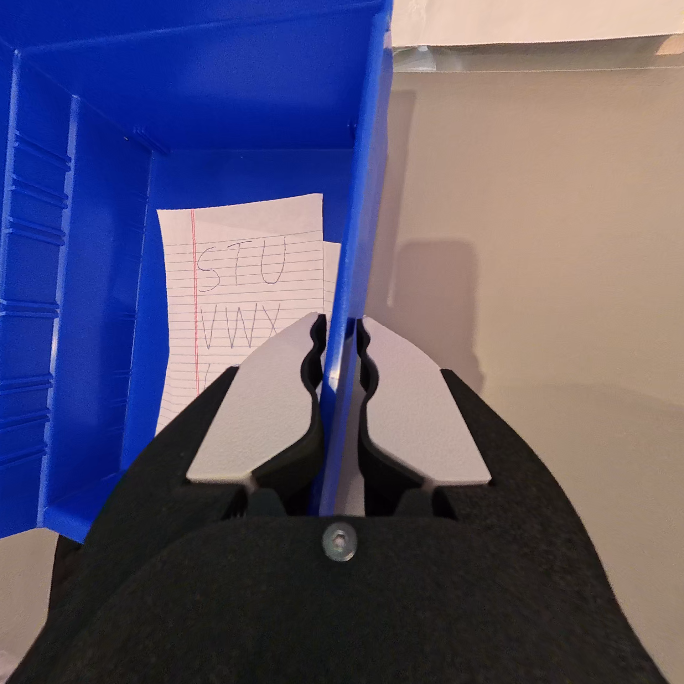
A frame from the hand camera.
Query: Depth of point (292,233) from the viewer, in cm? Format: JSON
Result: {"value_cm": 19.6}
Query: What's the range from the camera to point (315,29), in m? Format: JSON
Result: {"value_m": 0.121}
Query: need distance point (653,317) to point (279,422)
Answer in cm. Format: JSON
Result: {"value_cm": 19.8}
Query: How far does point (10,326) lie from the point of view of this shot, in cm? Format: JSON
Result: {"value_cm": 16.1}
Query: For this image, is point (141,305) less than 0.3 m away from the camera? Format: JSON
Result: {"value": true}
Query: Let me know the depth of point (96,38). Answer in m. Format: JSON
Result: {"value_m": 0.140}
